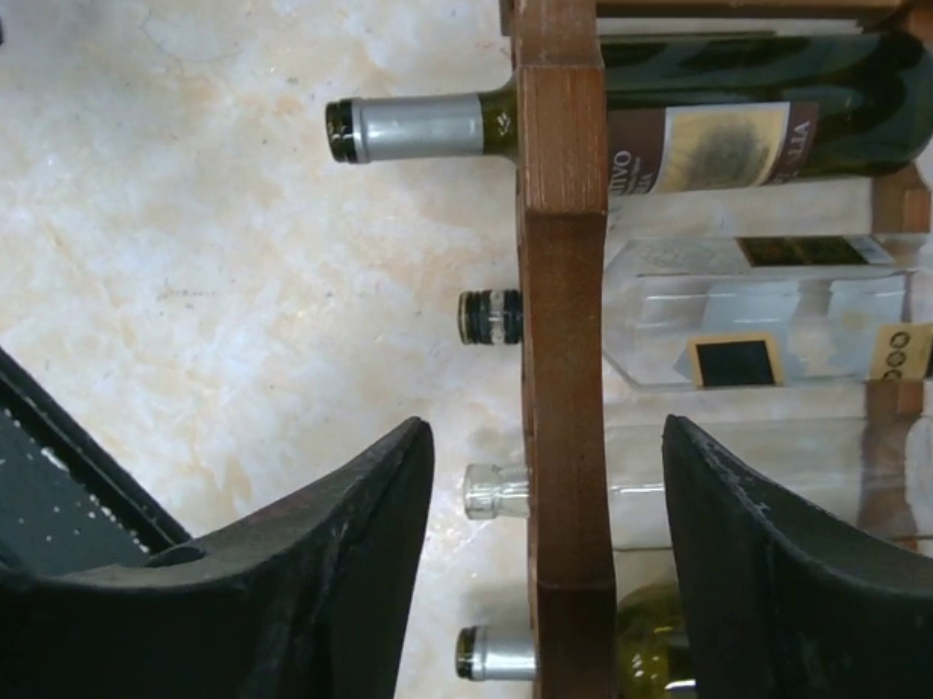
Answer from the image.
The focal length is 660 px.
(1) Is the separation between the wine rack at (557, 351) and the tool tip below 4.3 cm? (Y/N)
Solution: Y
